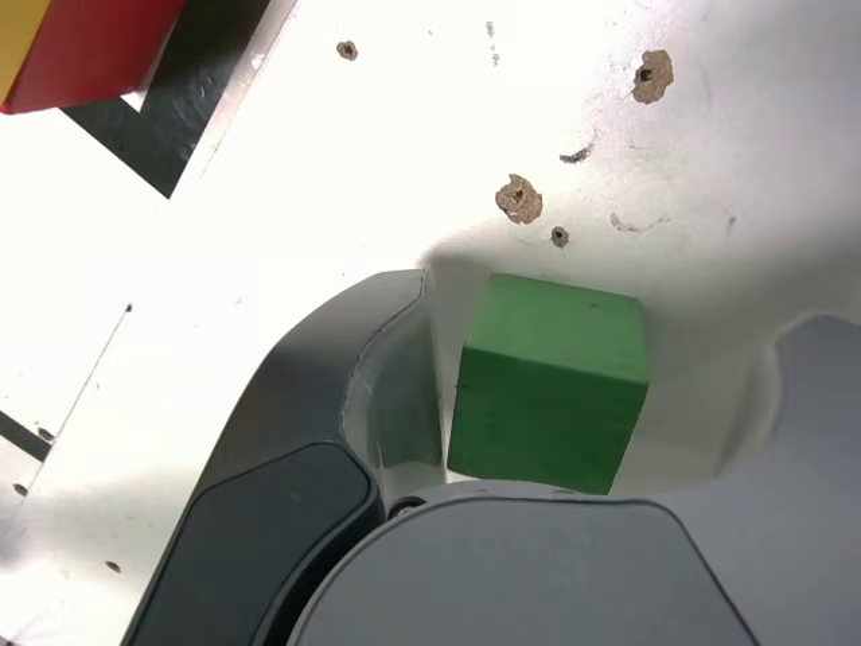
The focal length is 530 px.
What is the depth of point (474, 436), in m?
0.13
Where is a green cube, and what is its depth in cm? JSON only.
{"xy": [554, 366], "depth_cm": 11.2}
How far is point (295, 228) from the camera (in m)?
0.16
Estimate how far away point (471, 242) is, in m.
0.14
